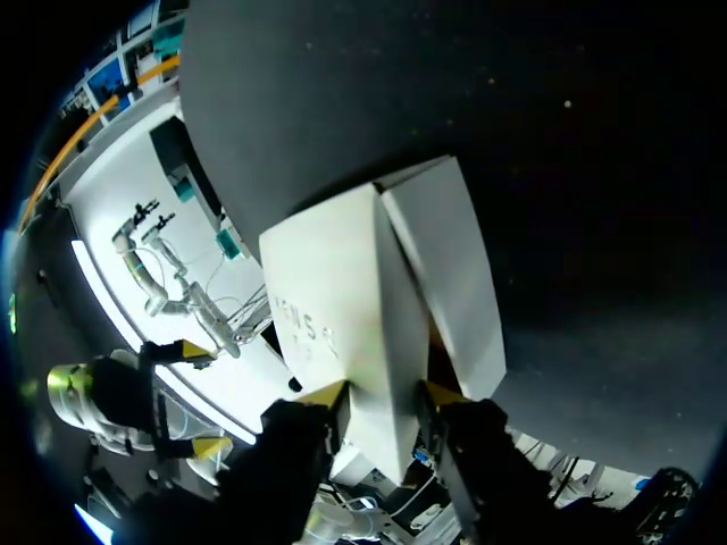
i need the depth for pixel <390, 140>
About 0.091m.
How far is pixel <278, 350> from where the picture was taken?
Around 1.790m.
Estimate the real-world distance between the box at <364, 283> and pixel <390, 140>.
Around 0.066m.
